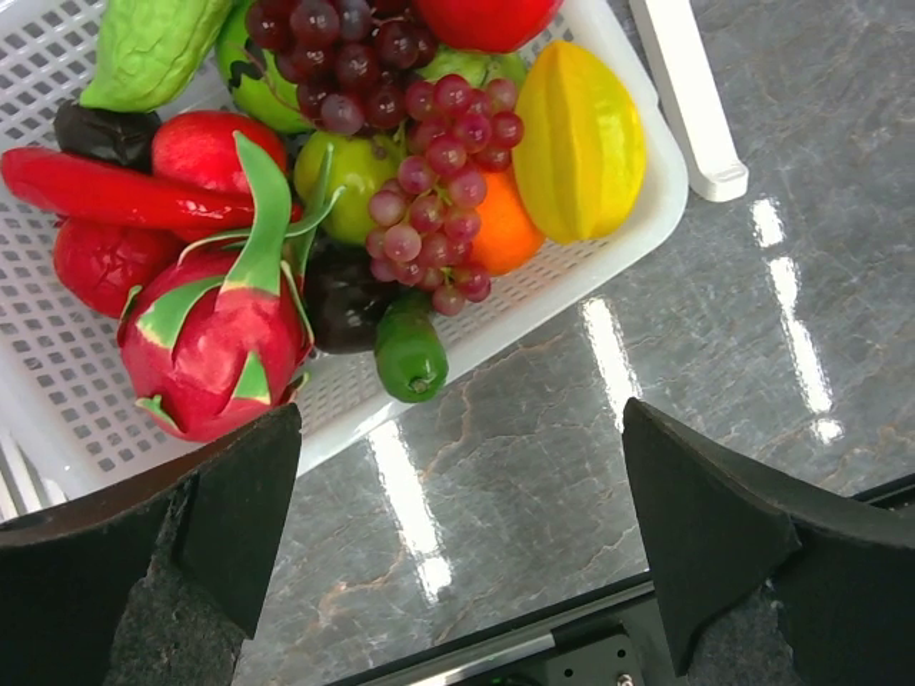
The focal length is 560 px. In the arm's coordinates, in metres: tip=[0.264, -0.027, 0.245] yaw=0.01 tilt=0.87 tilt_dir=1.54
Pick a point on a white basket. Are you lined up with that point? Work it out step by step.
White basket: pixel (501, 307)
Spot straight below the gripper: (451, 386)
Gap right in the image ≈ 0.028 m
Gap up in the image ≈ 0.037 m
Image right, in the arm's axes = (cos(yaw), sin(yaw)) = (cos(0.01), sin(0.01)) = (1.000, 0.010)
Image up, in the arm's axes = (-sin(yaw), cos(yaw)) = (-0.010, 1.000)
Move = gap right × image right + gap up × image up = 0.028 × (1.000, 0.010) + 0.037 × (-0.010, 1.000) = (0.028, 0.037) m
Target = tip + move = (0.264, -0.027) + (0.028, 0.037) = (0.292, 0.010) m
Length of the move = √(0.028² + 0.037²) = 0.046 m
Lined up (within 0.02 m)? 0.046 ≥ 0.02, so no
